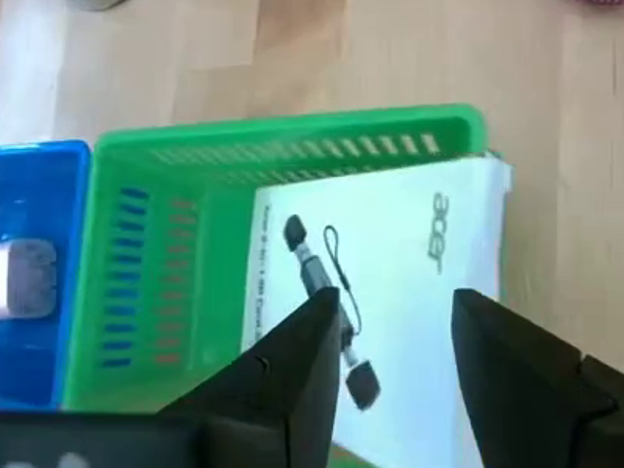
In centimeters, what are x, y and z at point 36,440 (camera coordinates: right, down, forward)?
(-2.0, 1.5, 3.7)

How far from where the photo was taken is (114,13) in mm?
300

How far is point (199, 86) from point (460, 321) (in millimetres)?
210

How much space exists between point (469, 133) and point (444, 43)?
0.083m

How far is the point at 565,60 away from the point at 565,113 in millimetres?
21

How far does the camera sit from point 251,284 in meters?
0.214

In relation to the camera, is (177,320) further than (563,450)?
Yes

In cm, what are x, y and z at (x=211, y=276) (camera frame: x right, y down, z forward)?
(-4.6, 2.0, 23.9)

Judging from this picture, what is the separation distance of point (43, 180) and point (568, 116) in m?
0.248

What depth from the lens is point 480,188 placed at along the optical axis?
0.131 meters

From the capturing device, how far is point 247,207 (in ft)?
0.769

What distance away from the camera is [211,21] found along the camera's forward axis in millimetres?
267

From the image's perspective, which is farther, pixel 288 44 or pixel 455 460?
pixel 288 44

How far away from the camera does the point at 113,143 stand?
20.4 centimetres

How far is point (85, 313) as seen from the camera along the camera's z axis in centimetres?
19.7

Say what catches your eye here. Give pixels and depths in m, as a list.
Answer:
- green basket [168,198]: 0.226 m

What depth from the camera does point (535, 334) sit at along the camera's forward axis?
80mm

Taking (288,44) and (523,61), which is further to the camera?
(288,44)
